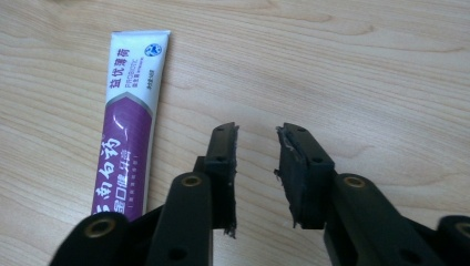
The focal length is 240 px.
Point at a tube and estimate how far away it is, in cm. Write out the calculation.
Pixel: (130, 128)
Endpoints: (104, 119), (154, 125)
Size in the image = sqrt((154 - 104)^2 + (125 - 119)^2) = 50 px
True size ≈ 3.2 cm
Distance from the camera = focal length * true size / size in the image = 240 * 3.2 / 50 = 15.4 cm
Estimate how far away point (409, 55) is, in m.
0.181
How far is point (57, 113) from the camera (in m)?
0.186
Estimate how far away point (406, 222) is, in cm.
5.5
